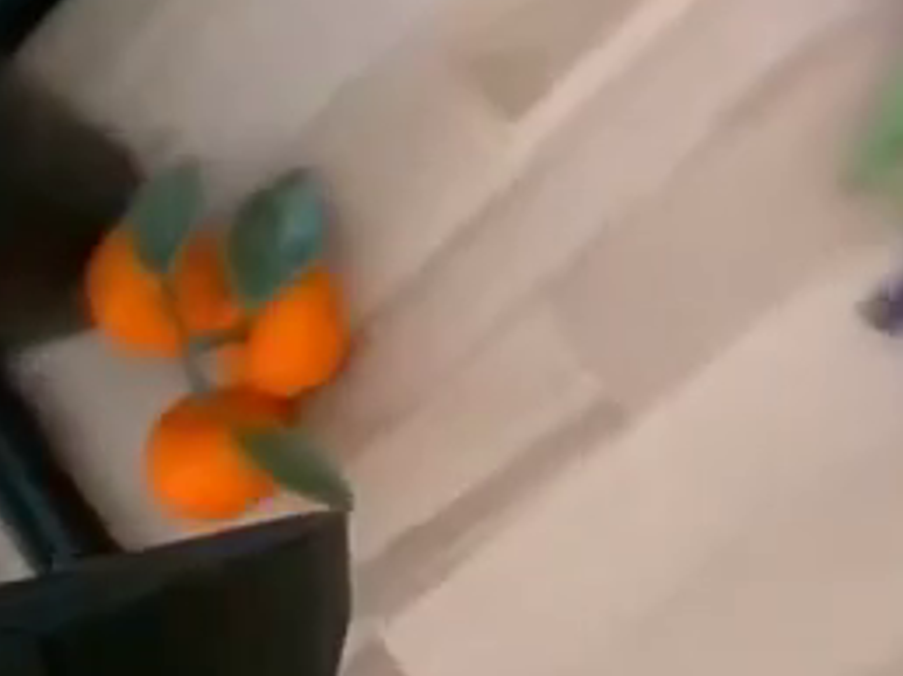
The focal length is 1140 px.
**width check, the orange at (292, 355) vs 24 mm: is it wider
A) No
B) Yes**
B

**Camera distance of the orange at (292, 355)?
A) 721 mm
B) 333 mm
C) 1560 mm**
B

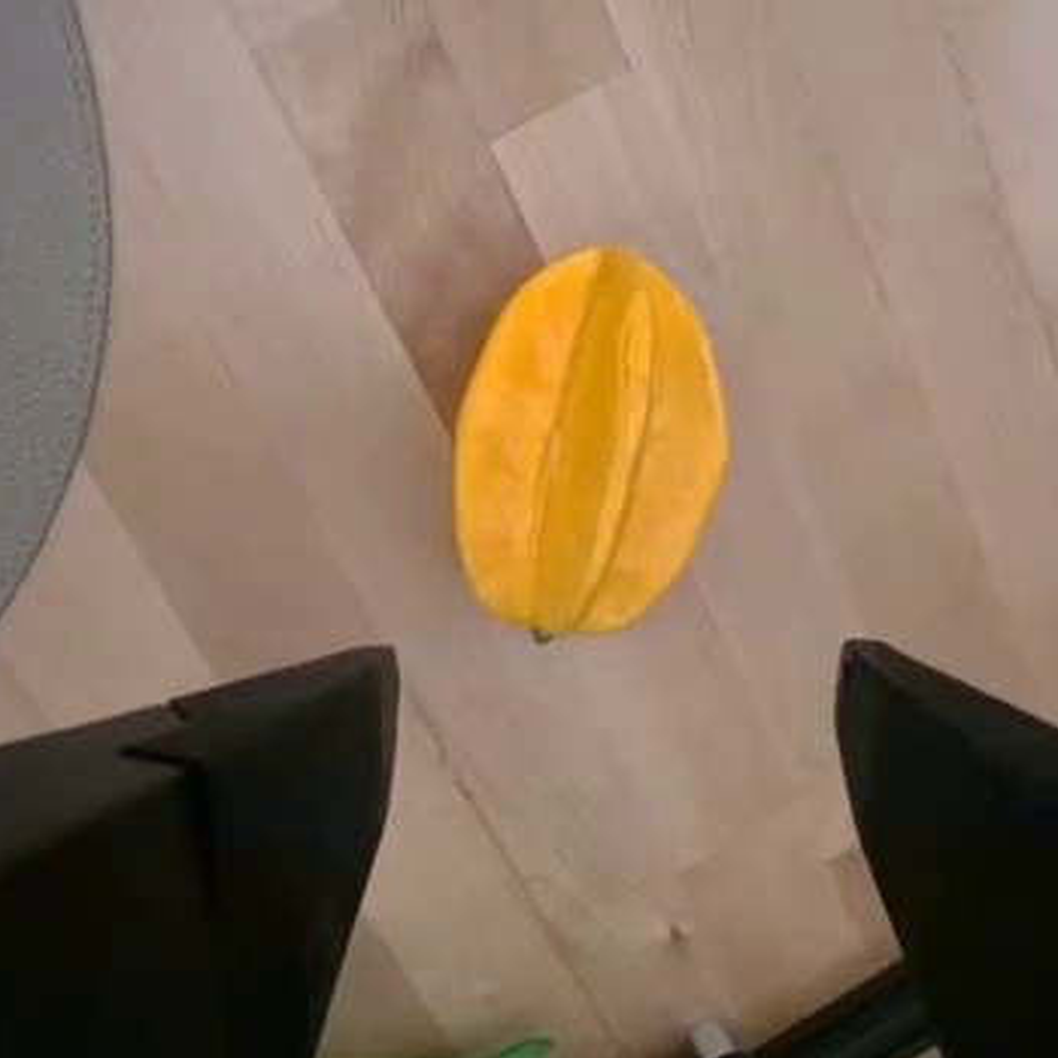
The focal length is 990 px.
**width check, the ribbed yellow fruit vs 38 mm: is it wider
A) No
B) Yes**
B

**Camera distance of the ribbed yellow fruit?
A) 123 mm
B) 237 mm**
B

